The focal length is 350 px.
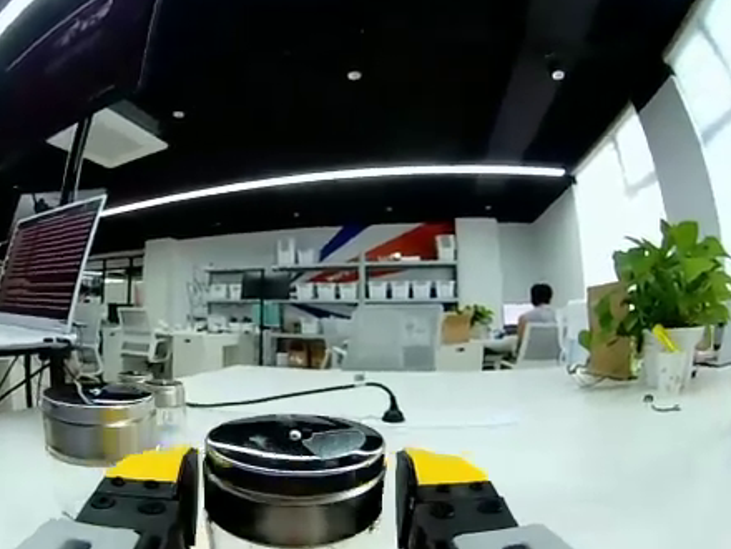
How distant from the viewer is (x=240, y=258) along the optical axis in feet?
17.156

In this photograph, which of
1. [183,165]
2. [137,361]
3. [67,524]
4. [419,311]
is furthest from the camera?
[183,165]

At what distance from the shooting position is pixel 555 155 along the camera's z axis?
3668 millimetres

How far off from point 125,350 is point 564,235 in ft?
18.284

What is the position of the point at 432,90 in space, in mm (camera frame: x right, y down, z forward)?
(642, -1577, 2715)

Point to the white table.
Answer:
(635, 494)

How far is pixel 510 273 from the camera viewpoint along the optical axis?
5.107 metres

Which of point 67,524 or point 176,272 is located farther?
point 176,272

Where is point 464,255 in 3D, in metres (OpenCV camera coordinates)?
(1.527, -0.299, 5.244)

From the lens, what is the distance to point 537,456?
33.8 centimetres

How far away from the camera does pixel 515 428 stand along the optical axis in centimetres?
45.8

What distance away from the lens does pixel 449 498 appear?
0.074 meters

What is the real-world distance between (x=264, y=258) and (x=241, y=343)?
1.760m

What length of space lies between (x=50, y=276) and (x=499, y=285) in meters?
5.335

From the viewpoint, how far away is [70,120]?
40.3 centimetres

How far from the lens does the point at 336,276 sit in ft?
17.962

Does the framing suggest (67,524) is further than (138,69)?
No

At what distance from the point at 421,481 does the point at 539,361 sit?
2.682 meters
